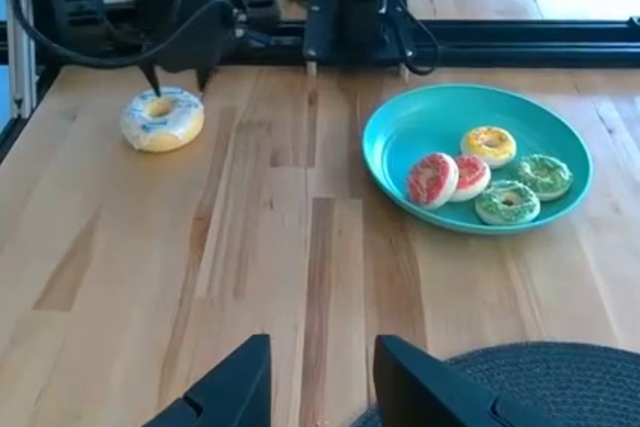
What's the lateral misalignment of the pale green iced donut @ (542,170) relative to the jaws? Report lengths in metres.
For the pale green iced donut @ (542,170): 0.214 metres right.

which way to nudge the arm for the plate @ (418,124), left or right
Easy: right.

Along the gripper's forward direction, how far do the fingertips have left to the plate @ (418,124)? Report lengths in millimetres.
417 millimetres forward.

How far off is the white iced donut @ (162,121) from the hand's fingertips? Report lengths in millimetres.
Around 430 millimetres, I'd say.

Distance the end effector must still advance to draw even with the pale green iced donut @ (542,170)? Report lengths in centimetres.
Something like 34.0 centimetres.

